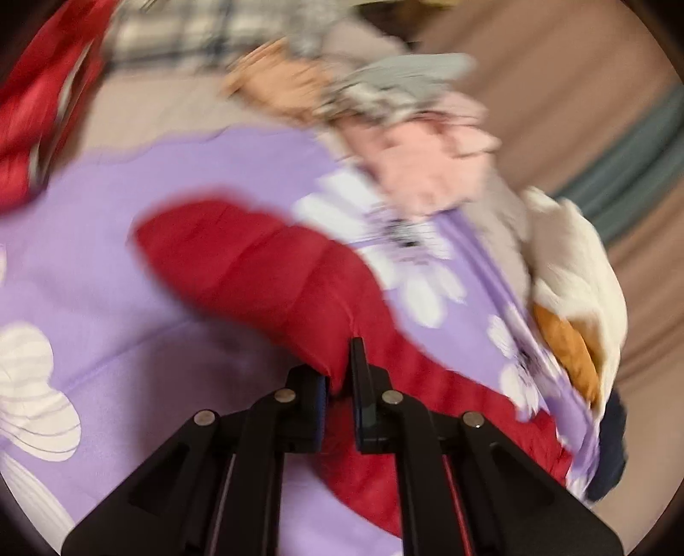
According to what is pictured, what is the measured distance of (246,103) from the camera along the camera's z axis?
1.038 feet

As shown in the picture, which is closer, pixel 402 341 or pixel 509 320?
pixel 402 341

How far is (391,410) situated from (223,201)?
17.0 centimetres

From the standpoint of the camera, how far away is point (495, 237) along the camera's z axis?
1.378 ft

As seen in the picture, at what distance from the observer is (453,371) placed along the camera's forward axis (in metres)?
0.20

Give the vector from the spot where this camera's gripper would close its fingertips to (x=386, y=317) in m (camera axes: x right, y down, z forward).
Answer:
(0.033, -0.008, 0.063)

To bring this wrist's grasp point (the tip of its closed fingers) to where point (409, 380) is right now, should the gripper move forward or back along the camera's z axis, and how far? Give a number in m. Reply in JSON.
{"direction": "forward", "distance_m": 0.050}

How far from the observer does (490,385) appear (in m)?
0.29

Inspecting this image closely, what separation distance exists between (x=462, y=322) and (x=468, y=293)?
0.07 metres

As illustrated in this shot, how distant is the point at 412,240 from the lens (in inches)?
13.45

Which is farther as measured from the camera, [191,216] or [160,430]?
[191,216]

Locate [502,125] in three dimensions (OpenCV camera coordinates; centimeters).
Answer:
(71.2, -69.7, 85.6)

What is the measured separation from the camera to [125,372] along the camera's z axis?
0.12 m

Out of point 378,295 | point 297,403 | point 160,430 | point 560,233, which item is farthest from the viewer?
point 560,233

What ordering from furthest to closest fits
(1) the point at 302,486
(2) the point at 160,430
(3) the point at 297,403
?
(1) the point at 302,486
(2) the point at 160,430
(3) the point at 297,403

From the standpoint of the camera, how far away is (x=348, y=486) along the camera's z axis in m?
0.14

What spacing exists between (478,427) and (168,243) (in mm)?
187

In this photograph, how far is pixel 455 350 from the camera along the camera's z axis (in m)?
0.29

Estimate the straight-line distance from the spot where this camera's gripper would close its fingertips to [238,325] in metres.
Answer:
0.08

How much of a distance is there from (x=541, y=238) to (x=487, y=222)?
127 millimetres

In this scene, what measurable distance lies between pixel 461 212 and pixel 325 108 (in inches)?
11.80

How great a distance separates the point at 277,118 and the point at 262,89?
6.0cm

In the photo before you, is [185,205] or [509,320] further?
[509,320]

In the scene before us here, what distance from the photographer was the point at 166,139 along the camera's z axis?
0.687ft

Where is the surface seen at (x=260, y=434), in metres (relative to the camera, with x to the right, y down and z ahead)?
(-0.023, 0.043, 0.063)

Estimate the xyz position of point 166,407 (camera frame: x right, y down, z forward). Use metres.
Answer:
(-0.108, 0.077, 0.121)

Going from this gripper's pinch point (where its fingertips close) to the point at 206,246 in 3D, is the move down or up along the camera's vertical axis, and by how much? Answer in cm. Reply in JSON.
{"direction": "up", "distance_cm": 5.8}
